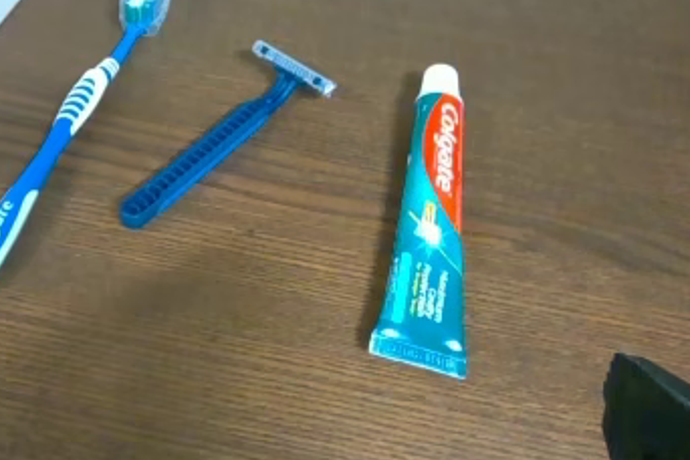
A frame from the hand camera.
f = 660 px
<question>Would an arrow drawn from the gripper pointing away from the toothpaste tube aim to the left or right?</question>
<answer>left</answer>
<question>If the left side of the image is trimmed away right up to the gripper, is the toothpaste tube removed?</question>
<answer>no</answer>
